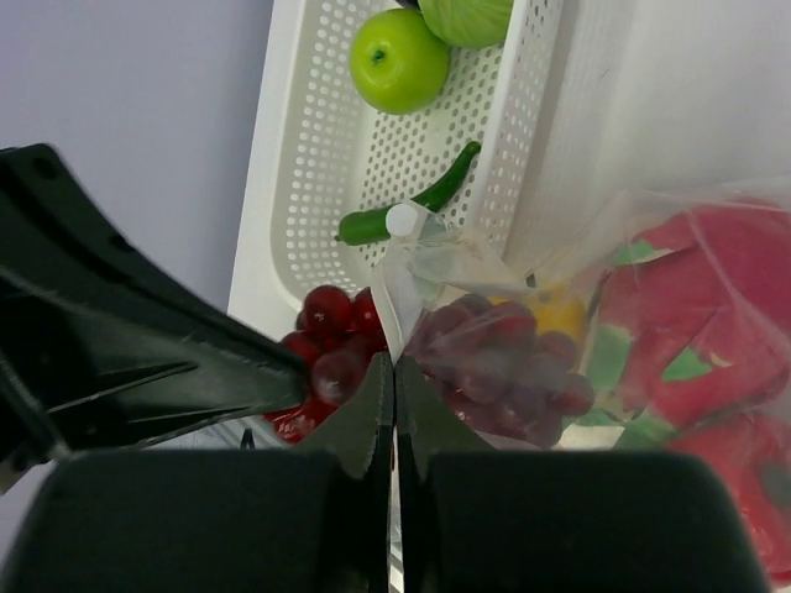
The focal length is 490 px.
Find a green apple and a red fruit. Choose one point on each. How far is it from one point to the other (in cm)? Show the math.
Green apple: pixel (399, 62), depth ~ 37.2 cm
Red fruit: pixel (328, 305), depth ~ 19.0 cm
Gap in the image plane ~ 18.9 cm
Depth gap = 37.2 - 19.0 = 18.2 cm
Distance = sqrt(gap in the image plane**2 + depth gap**2) = sqrt(18.9**2 + 18.2**2) = 26.2 cm
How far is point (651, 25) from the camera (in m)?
0.310
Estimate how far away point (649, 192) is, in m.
0.311
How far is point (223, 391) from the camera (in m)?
0.163
